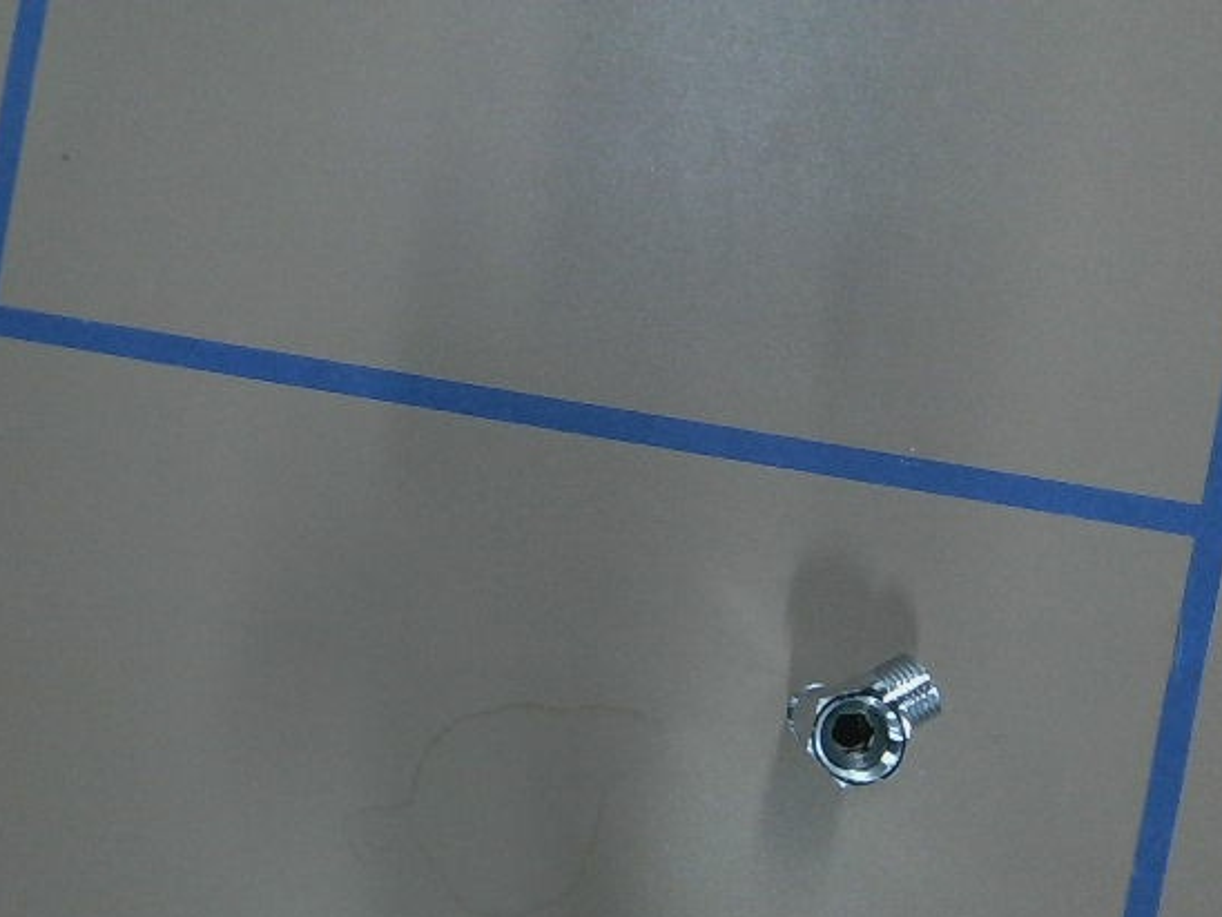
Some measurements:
Q: is the silvery threaded pipe stub thinner than 4 cm across
Write 1 for yes and 0 for no.
A: 1
Q: Where along the depth axis is the silvery threaded pipe stub, counting from the camera? No need to be exact.
A: approx. 28 cm
